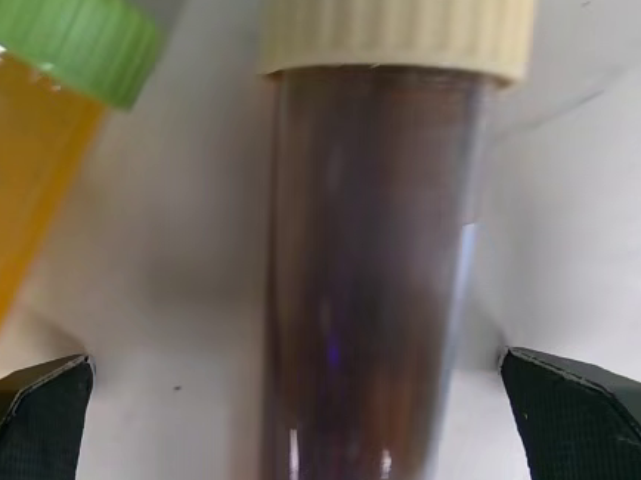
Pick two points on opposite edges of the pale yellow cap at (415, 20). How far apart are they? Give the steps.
Physical size ~ 3.3 cm
Endpoints: (265, 15), (532, 25)
Size in the image = sqrt((532 - 265)**2 + (25 - 15)**2) = 267 px
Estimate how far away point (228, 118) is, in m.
0.086
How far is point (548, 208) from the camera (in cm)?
9.5
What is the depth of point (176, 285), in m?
0.098
